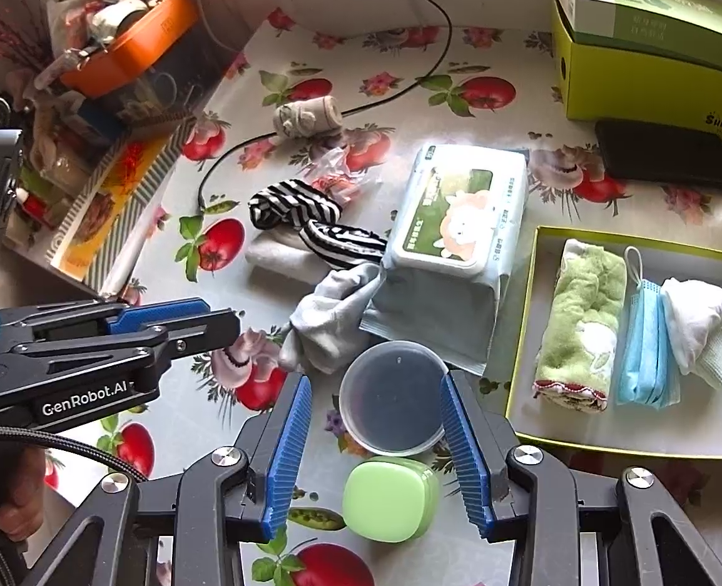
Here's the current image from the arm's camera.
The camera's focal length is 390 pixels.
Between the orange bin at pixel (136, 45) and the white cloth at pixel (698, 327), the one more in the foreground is the white cloth.
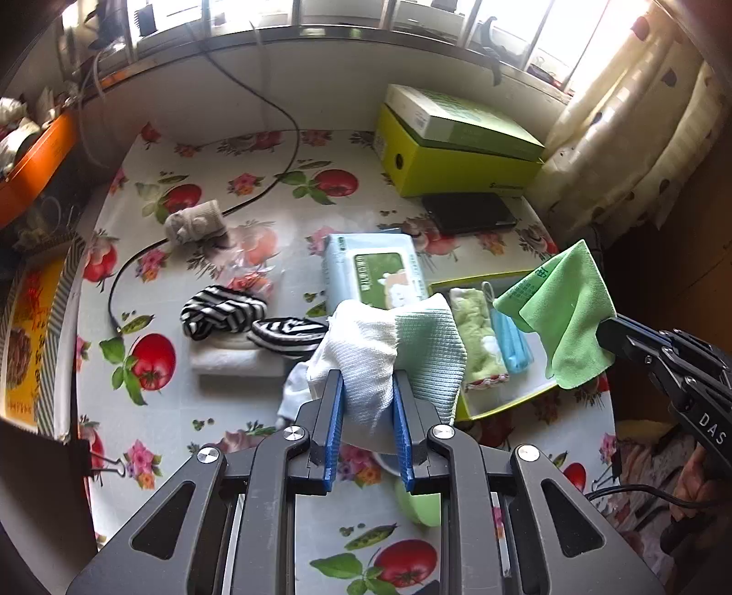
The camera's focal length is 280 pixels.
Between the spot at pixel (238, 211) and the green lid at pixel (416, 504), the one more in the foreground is the green lid at pixel (416, 504).
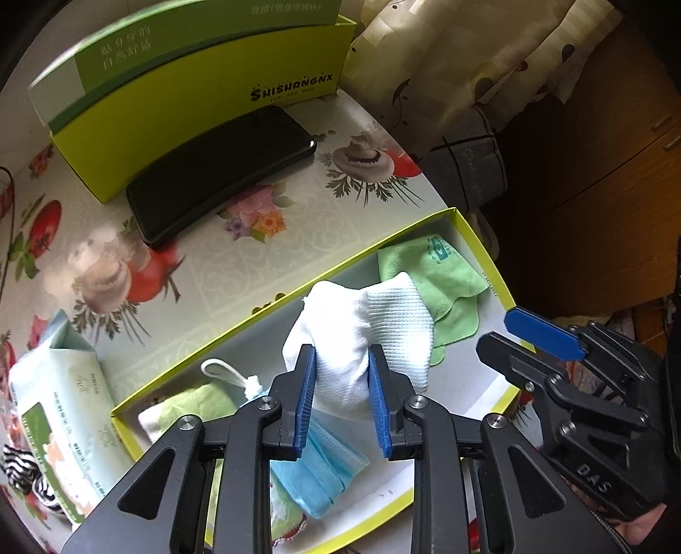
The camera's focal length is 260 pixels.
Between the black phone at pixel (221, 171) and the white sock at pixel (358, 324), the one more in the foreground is the white sock.
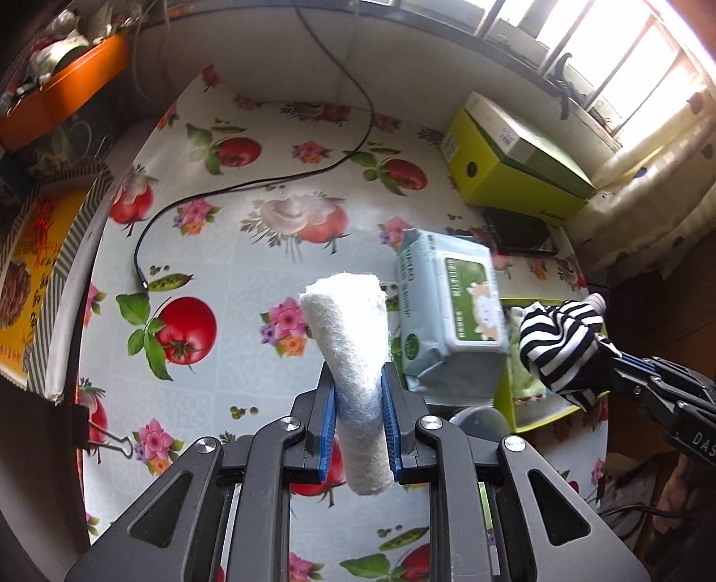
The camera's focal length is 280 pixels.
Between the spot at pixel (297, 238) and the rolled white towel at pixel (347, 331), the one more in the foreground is the rolled white towel at pixel (347, 331).
